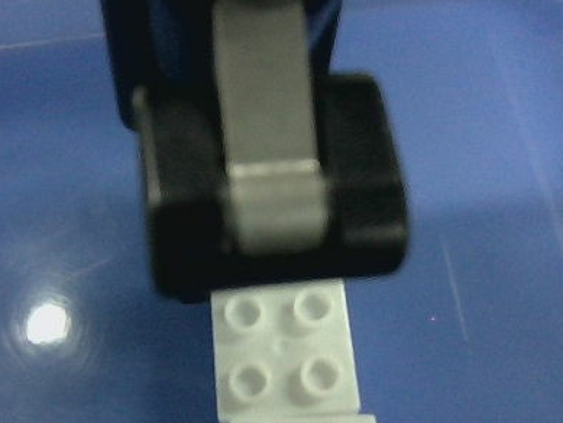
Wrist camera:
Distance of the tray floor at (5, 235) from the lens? 19.1 cm
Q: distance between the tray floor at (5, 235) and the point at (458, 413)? 13.3 cm
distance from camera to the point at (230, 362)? 15.0 cm
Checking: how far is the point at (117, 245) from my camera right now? 18.9 cm
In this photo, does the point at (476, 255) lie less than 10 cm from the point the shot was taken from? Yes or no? no
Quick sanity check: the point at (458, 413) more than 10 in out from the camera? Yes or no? no
